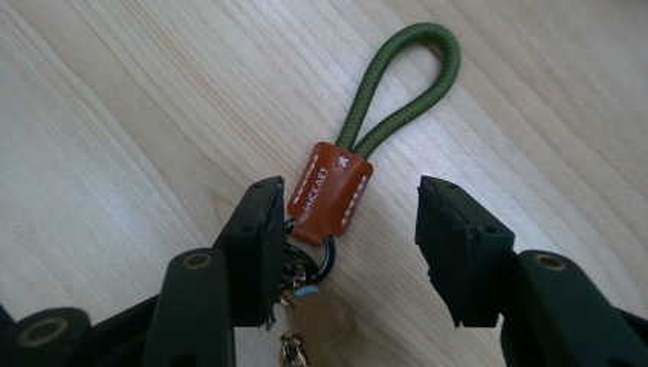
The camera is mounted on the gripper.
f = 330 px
Pixel (x=162, y=216) and the keychain at (x=336, y=199) sit about 76 millimetres from each other.
From where the picture was taken, pixel (x=49, y=43) is about 145 millimetres away.
From the viewpoint of this photo, the keychain at (x=336, y=199) is 129 millimetres away.
From where the picture was taken, pixel (x=95, y=49) is about 145 millimetres away.
